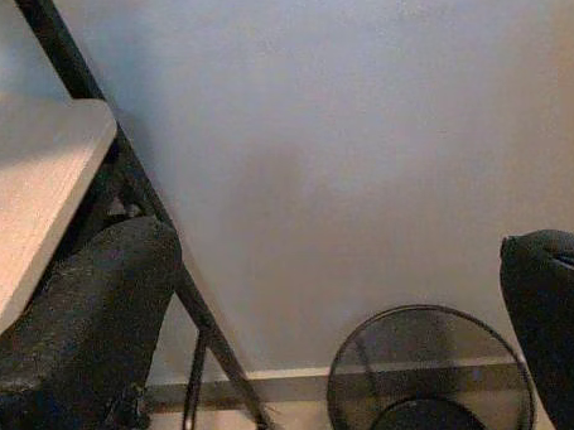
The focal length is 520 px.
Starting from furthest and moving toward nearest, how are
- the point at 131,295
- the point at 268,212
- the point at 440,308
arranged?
1. the point at 440,308
2. the point at 268,212
3. the point at 131,295

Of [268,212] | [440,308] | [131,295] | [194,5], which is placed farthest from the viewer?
[440,308]

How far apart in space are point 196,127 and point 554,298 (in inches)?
19.06

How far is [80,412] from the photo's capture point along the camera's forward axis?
0.206 feet

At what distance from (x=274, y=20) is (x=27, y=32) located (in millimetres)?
220

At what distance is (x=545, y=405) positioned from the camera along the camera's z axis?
83mm

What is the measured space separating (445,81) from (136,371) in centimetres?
45.8

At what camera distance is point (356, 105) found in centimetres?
50.4

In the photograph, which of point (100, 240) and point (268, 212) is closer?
point (100, 240)

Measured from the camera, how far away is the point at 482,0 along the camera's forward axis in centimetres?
42.1

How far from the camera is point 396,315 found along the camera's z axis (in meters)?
0.750

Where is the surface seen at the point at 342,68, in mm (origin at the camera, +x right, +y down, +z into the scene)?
(52, -137, 477)

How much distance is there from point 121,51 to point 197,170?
15.3cm

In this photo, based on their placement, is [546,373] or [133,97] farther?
[133,97]

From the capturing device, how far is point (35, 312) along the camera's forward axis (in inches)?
2.65

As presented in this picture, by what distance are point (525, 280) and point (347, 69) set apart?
415mm

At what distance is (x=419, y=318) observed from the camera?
29.69 inches

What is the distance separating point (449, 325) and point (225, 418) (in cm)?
40.6

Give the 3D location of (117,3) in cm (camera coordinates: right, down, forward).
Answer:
(-14.6, -18.4, 44.4)

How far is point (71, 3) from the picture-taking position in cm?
44.5

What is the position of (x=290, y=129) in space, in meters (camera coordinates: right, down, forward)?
(0.004, -0.088, 0.529)

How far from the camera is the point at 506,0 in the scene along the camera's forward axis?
0.420 metres

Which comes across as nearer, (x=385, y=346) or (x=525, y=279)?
(x=525, y=279)
